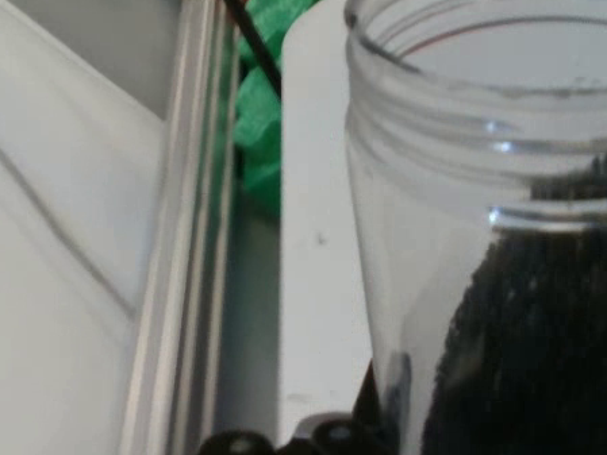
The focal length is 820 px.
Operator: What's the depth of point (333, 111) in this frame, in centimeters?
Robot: Approximately 69.9 centimeters.
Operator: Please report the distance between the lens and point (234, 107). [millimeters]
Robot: Approximately 932 millimeters.
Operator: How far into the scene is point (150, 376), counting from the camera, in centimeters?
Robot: Approximately 68.9 centimeters.
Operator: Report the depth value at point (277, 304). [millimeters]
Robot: Approximately 975 millimeters.
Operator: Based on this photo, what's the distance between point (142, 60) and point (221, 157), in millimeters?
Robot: Approximately 171 millimeters.
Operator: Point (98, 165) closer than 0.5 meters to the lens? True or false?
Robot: False.
